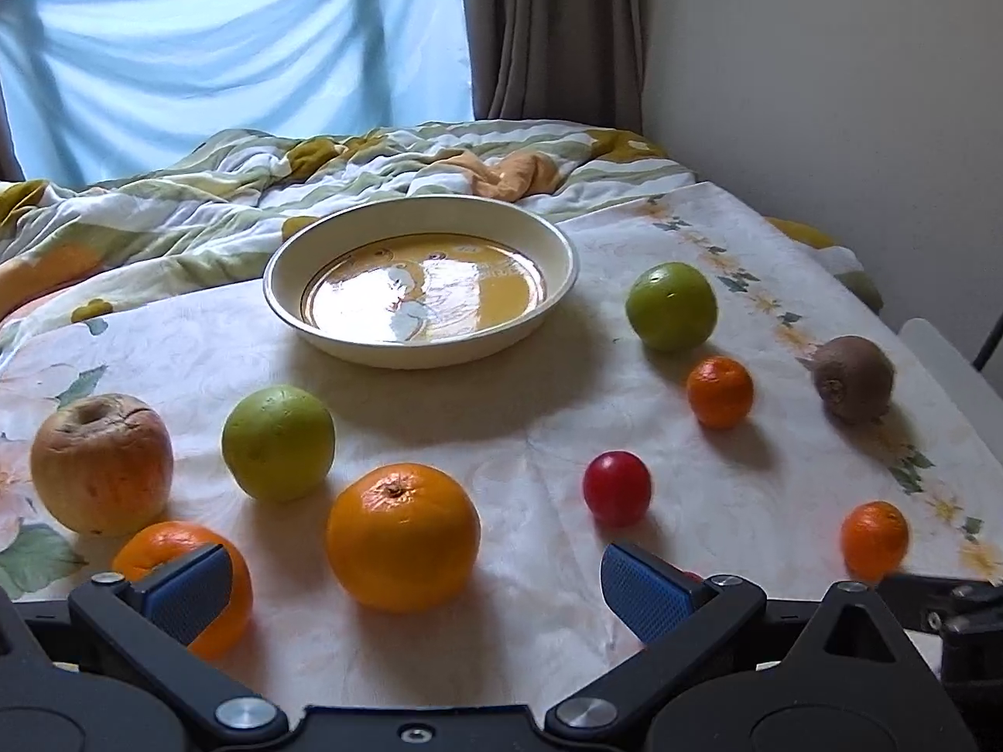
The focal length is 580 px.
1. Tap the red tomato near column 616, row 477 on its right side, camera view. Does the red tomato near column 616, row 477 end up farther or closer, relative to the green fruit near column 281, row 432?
closer
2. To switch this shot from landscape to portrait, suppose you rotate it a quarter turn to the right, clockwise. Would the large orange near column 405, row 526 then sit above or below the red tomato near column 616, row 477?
above
